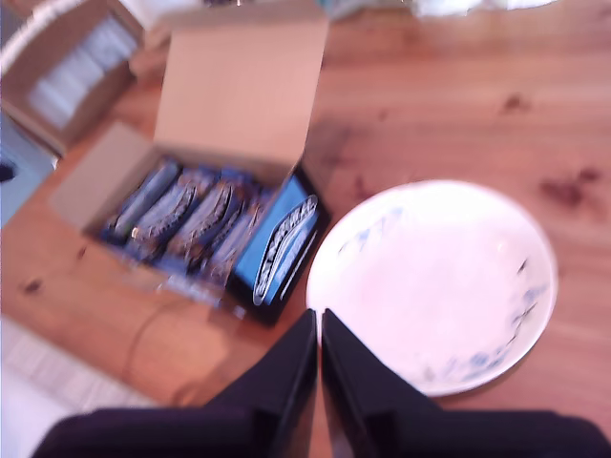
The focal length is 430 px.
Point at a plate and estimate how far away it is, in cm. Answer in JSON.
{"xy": [437, 271], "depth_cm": 37.4}
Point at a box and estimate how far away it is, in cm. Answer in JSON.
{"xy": [241, 81], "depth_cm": 45.0}
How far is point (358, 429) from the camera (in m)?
0.08
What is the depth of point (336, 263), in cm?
40.3
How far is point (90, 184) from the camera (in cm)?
49.9
